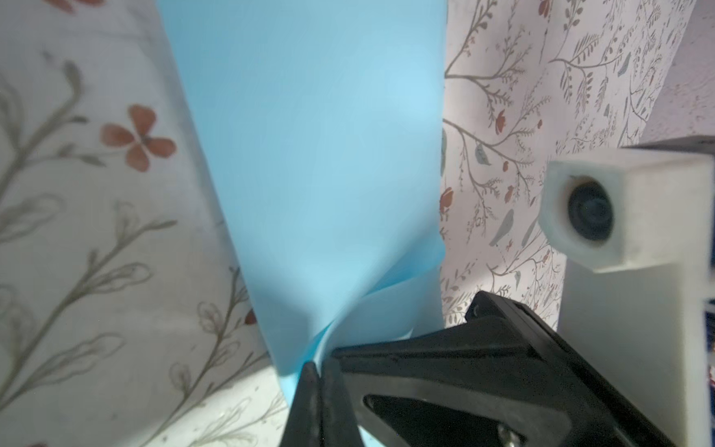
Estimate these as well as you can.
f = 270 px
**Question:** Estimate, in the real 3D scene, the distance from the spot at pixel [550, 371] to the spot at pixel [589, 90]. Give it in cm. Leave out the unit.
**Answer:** 23.9

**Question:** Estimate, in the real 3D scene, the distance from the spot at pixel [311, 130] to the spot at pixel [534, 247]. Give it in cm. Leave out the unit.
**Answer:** 27.3

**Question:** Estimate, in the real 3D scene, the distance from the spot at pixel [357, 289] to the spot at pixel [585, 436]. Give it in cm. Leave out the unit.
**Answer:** 8.0

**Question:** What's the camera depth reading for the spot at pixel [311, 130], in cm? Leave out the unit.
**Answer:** 7.8

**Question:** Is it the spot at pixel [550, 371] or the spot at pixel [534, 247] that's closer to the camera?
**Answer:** spot at pixel [550, 371]

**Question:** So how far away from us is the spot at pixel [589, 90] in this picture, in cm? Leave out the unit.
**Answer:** 24.7

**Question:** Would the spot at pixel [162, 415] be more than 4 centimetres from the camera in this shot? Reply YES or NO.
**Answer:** YES.

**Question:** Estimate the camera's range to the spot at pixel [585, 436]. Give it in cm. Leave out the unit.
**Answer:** 9.3

